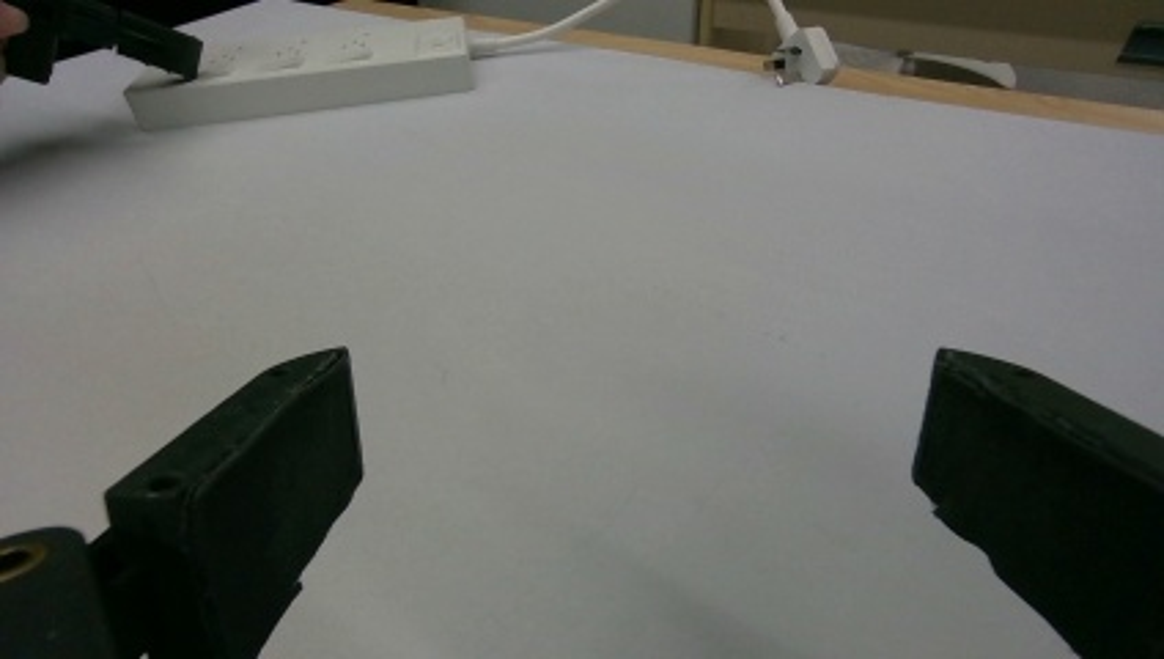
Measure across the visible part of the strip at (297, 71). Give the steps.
Real size ≈ 20.9 cm
Edge pixels: (126, 93), (466, 50)
Size in pixels = √((466 - 126)² + (93 - 50)²) = 343 px
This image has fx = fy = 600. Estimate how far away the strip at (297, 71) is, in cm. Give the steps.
Depth = focal length · real size / size in pixels = 600 · 20.9 / 343 = 36.6 cm
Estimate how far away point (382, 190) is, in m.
0.301
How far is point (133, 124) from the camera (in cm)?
38.3
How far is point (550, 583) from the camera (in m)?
0.149
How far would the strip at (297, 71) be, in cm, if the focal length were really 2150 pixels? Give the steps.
Depth = focal length · real size / size in pixels = 2150 · 20.9 / 343 = 131.0 cm
